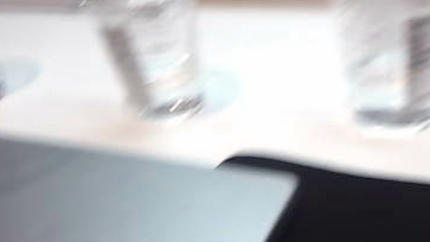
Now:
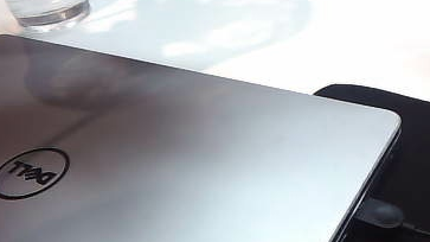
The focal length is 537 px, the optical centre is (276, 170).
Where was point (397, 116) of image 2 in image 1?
[293, 181]
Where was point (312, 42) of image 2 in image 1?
[220, 114]
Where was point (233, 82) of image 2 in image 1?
[142, 157]
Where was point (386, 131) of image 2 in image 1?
[281, 196]
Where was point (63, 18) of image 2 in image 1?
out of view
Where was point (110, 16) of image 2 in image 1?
[25, 97]
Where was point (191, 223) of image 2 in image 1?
out of view
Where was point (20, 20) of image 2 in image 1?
out of view
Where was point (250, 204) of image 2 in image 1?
out of view
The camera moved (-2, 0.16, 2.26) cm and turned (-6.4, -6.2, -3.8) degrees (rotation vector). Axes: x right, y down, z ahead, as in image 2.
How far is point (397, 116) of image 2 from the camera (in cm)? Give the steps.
In image 1: (293, 181)
Lens distortion: small
With the camera's turn undone = (293, 181) rotated by (6.4, 6.2, 3.8) degrees = (353, 124)
Disparity in x = 353 - 397 = -44 px
Pixels from centre = 353 - 276 = 77 px
Depth = (focal length * move right - pixels from centre * move ahead) / disparity = (537 * (-2) - 77 * 2.26) / (-44) = (-1074 - 174.02) / (-44) = -1248.02 / (-44) = 28.4 cm
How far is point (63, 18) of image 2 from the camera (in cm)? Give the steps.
In image 1: out of view, so can't triangulate
Depth by eye ≈ 46.2 cm
